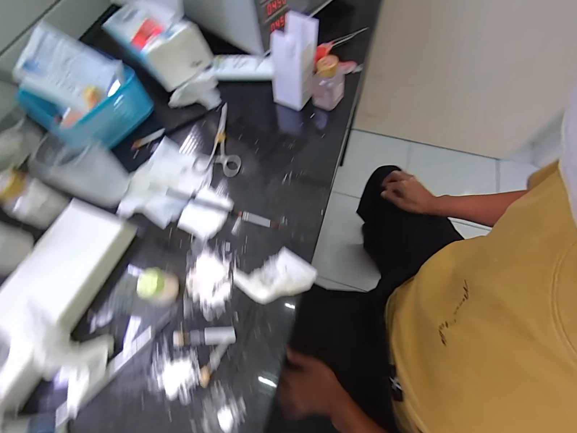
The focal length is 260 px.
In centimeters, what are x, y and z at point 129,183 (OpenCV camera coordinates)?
(-22.7, -4.7, 37.2)

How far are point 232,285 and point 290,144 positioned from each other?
0.22 m

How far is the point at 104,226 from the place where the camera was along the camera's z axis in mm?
332

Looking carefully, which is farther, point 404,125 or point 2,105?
point 404,125

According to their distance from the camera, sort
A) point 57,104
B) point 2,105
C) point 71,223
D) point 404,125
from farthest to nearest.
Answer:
point 404,125
point 2,105
point 57,104
point 71,223

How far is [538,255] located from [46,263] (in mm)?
493

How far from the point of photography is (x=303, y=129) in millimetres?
447

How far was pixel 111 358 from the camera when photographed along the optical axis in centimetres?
28.7

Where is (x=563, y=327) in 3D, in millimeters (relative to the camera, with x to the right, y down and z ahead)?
(164, 66, 156)

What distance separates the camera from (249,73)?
478 millimetres

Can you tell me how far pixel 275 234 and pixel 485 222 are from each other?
17.32 inches

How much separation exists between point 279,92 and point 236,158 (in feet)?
0.47

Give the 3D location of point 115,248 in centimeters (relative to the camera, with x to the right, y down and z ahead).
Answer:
(-21.9, 4.0, 32.9)

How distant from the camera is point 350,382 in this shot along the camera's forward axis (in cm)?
47.7

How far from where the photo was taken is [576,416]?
0.456 feet

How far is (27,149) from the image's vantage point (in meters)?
0.43

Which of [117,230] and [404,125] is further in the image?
[404,125]

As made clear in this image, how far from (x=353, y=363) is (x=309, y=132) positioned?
43.6 cm

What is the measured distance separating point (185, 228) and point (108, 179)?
0.400ft

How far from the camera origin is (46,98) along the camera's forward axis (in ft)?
1.27

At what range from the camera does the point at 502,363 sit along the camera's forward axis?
18.2 centimetres

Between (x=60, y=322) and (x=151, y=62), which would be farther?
(x=151, y=62)

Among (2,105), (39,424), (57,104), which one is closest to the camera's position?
(39,424)
